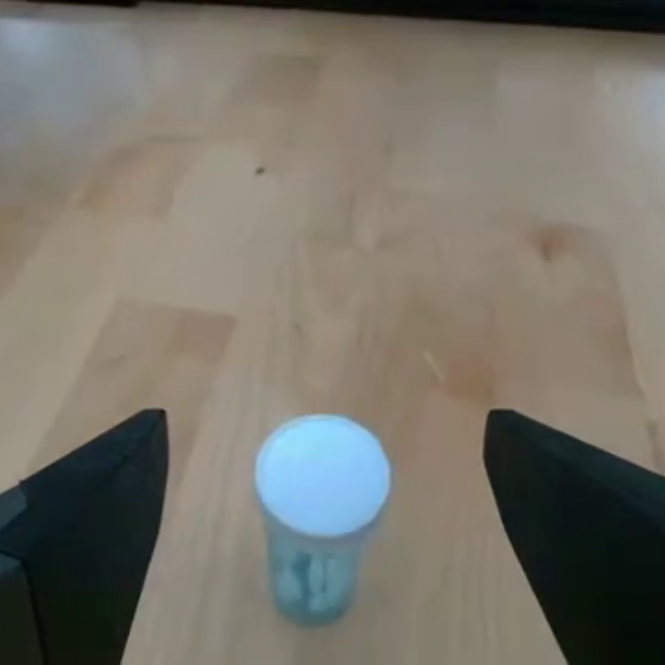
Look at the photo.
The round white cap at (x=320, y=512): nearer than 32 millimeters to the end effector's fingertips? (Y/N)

Y

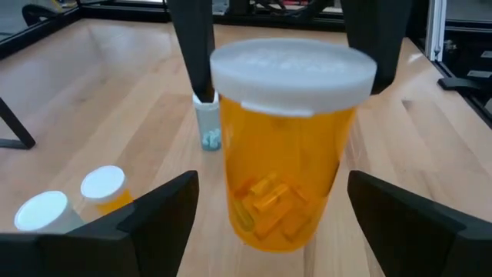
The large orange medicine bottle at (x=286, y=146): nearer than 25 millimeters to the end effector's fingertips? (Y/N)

N

